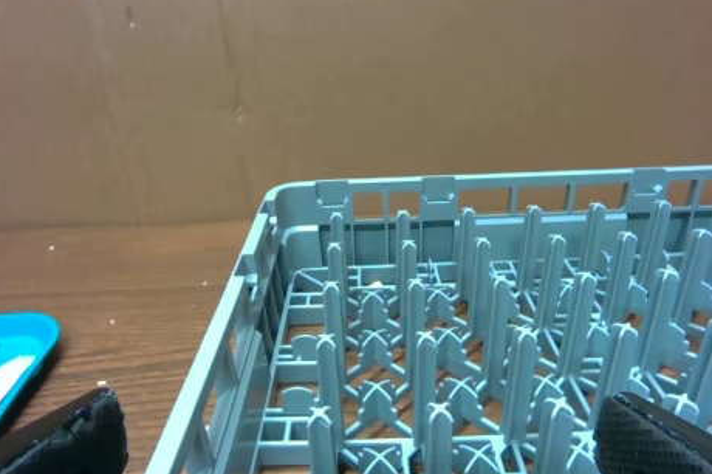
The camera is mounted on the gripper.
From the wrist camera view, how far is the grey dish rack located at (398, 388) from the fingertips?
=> 25.9 cm
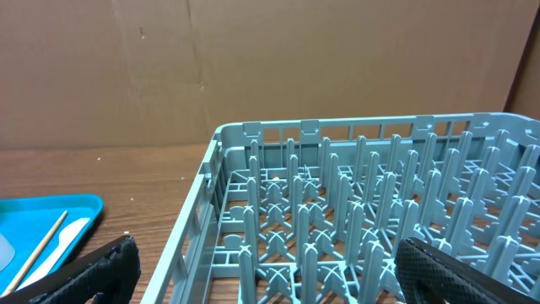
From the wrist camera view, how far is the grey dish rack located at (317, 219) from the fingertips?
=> 28.4 cm
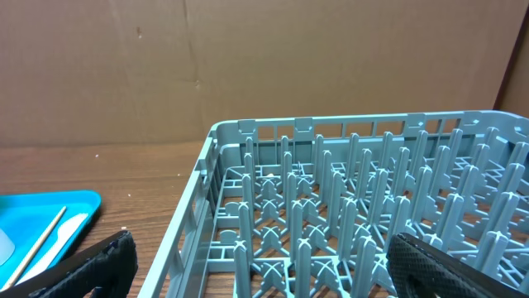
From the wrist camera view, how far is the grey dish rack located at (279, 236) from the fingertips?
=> 25.0 cm
